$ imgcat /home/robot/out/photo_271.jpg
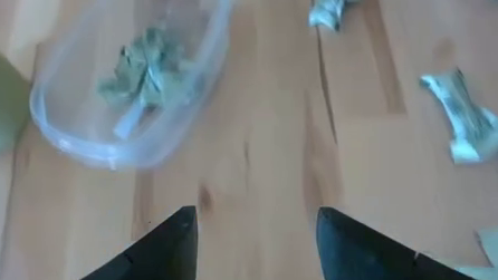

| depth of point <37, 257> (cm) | 22.1 |
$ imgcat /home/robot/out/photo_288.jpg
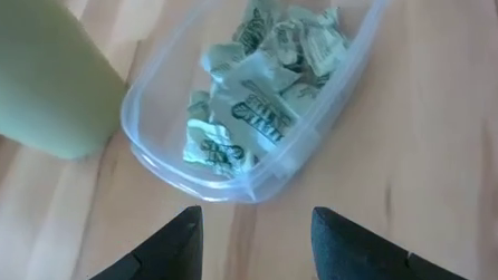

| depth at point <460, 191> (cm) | 16.3 |
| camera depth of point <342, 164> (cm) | 18.5 |
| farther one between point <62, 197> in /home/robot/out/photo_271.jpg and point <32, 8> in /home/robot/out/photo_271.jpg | point <32, 8> in /home/robot/out/photo_271.jpg |
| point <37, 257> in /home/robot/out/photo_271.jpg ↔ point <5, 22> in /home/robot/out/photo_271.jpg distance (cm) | 22.5 |
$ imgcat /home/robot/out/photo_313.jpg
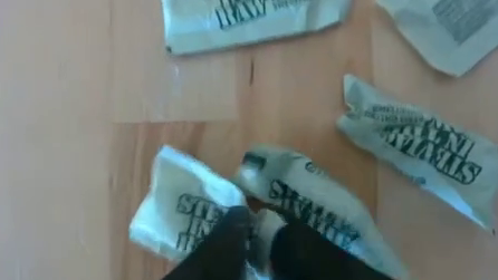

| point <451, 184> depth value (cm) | 10.9 |
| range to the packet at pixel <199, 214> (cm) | 11.2 |
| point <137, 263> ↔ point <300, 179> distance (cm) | 5.9 |
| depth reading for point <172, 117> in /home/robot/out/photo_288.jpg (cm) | 22.3 |
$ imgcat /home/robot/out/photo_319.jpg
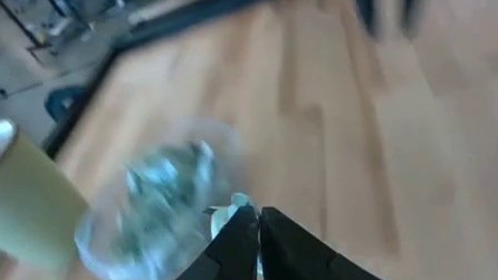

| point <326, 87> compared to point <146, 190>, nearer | point <146, 190> |
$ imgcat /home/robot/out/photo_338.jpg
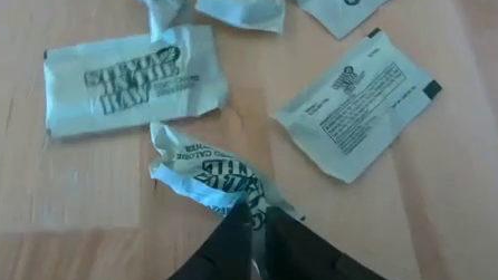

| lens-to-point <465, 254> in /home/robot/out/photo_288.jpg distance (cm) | 15.1 |
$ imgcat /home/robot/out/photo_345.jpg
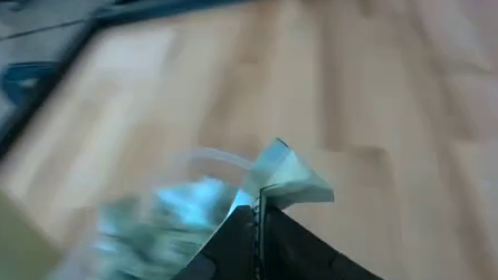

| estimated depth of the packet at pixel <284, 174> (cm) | 10.6 |
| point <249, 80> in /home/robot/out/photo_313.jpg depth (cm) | 11.7 |
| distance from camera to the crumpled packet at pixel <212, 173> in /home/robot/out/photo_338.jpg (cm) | 10.9 |
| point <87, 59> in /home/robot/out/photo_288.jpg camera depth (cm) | 21.4 |
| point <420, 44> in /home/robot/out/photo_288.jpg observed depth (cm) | 20.4 |
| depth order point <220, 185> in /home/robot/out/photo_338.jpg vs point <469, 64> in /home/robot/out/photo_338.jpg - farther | point <469, 64> in /home/robot/out/photo_338.jpg |
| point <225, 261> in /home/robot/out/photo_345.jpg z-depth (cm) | 6.9 |
